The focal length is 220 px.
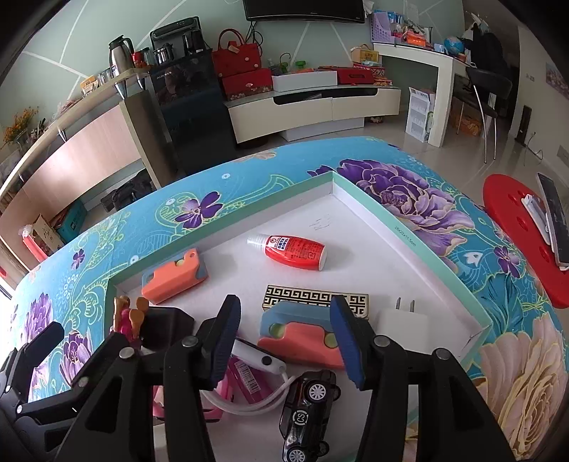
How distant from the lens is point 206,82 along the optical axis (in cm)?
80.2

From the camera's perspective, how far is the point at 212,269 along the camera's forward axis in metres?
0.208

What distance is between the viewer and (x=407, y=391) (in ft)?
0.157

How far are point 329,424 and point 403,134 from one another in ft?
5.906

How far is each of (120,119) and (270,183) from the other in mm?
1253

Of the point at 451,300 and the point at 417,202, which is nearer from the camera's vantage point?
the point at 451,300

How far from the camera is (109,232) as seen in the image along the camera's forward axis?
0.271 m

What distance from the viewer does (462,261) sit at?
166 mm

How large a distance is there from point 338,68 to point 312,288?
5.485ft

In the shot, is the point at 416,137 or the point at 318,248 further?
the point at 416,137

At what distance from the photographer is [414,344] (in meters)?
0.112

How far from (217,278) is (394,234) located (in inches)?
6.90

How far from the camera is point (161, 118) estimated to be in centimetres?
107.4

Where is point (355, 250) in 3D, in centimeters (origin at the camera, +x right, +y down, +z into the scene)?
(6.9, 0.5, 20.0)

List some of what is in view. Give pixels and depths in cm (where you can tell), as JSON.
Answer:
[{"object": "red glue bottle", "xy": [294, 250], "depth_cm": 18.6}, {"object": "red stool", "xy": [519, 227]}, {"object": "white charger", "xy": [402, 321], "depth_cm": 12.4}, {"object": "gold patterned box", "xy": [313, 298], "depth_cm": 15.8}, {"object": "black toy car", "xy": [309, 401], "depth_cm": 9.9}]

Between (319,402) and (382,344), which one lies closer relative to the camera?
(382,344)

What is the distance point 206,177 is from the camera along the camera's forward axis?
1.023 feet

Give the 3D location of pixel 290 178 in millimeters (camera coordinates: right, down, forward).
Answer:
(10, -88, 282)
